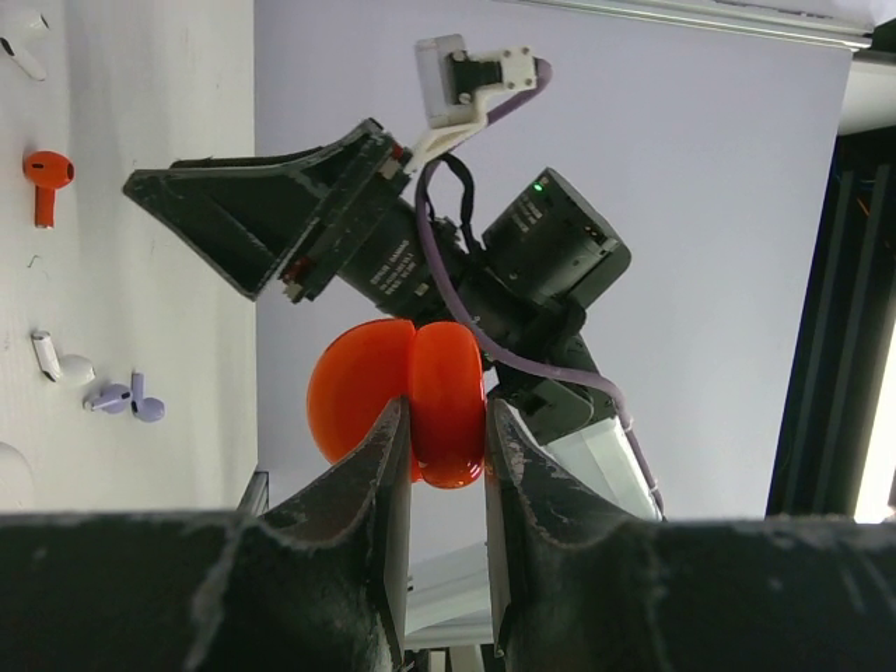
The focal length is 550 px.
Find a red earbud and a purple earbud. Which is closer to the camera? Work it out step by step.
Red earbud: at (48, 168), depth ≈ 22.4 cm
Purple earbud: at (147, 409), depth ≈ 33.6 cm
Depths: 22.4 < 33.6
Closer: red earbud
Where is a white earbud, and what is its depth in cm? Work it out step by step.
Location: (70, 370)
Endpoints: (33, 345), (87, 382)
Span in the image = √((87 − 33)² + (382 − 345)²) = 65 px
True span ≈ 3.0 cm
Distance from the camera = focal length × true span / span in the image = 550 × 3.0 / 65 = 25.4 cm
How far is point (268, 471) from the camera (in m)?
0.849
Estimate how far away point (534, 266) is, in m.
0.284
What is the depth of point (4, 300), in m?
0.210
